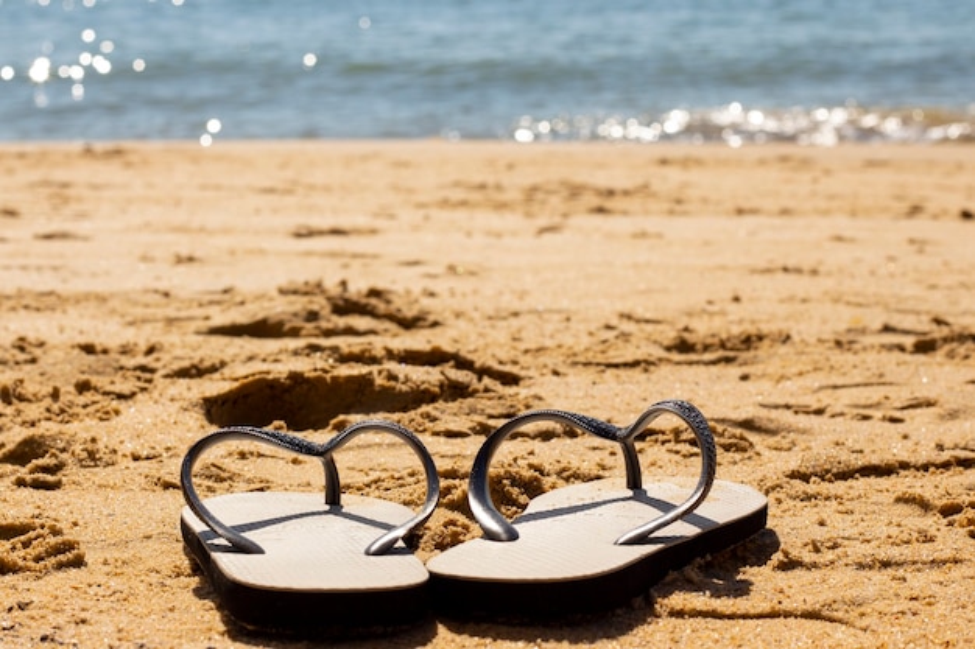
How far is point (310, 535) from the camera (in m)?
0.901
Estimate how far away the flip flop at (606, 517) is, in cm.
92.3
